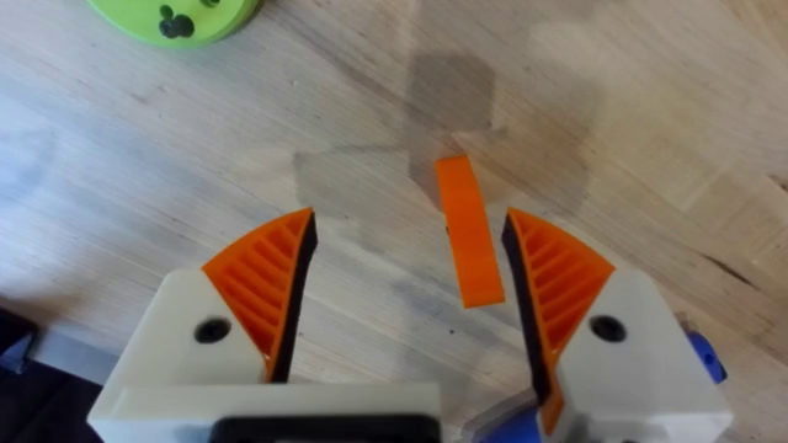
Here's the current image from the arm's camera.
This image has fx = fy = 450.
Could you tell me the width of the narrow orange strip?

approx. 0.8 inches

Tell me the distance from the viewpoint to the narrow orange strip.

approx. 8.6 inches

